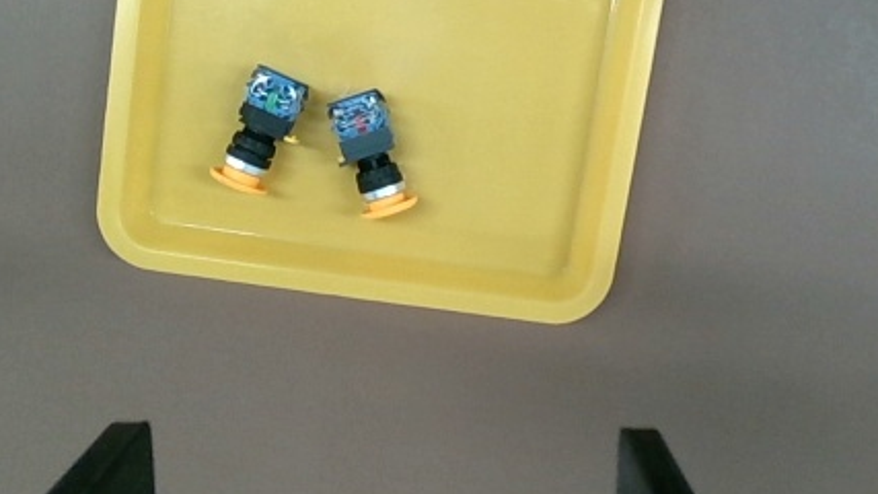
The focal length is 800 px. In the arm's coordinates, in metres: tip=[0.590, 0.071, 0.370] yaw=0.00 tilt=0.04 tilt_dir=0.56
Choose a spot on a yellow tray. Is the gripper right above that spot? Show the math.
Yellow tray: pixel (496, 13)
Where the gripper would land: (406, 196)
Error right in the picture ≈ 0.061 m
Error up in the picture ≈ 0.117 m
Picture right, in the arm's axes = (cos(yaw), sin(yaw)) = (cos(0.00), sin(0.00)) = (1.000, 0.000)
Picture up, in the arm's axes = (-sin(yaw), cos(yaw)) = (0.000, 1.000)
Move = error right × picture right + error up × picture up = 0.061 × (1.000, 0.000) + 0.117 × (0.000, 1.000) = (0.061, 0.117) m
Target = tip + move = (0.590, 0.071) + (0.061, 0.117) = (0.651, 0.188) m
Length of the move = √(0.061² + 0.117²) = 0.132 m
Lined up (within 0.02 m)? 0.132 ≥ 0.02, so no
